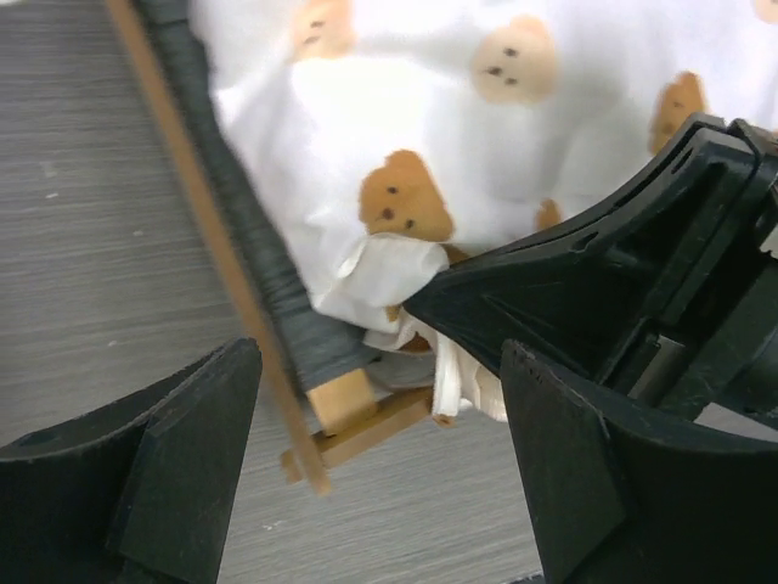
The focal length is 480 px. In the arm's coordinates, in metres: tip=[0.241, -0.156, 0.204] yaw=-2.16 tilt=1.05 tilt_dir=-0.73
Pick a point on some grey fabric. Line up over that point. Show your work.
Grey fabric: pixel (322, 347)
Going straight down, the gripper lands at: (330, 360)
Offset right in the image: about -0.004 m
Offset up in the image: about 0.007 m
Image right, in the arm's axes = (cos(yaw), sin(yaw)) = (cos(-2.16), sin(-2.16)) = (-0.556, -0.831)
Image up, in the arm's axes = (-sin(yaw), cos(yaw)) = (0.831, -0.556)
Move = offset right * image right + offset up * image up = -0.004 * (-0.556, -0.831) + 0.007 * (0.831, -0.556) = (0.008, -0.001) m
Target = tip + move = (0.241, -0.156) + (0.008, -0.001) = (0.249, -0.157) m
Distance to move = sqrt(0.008^2 + (-0.001)^2) = 0.008 m
Lined up already (within 0.02 m)? 0.008 < 0.02, so yes
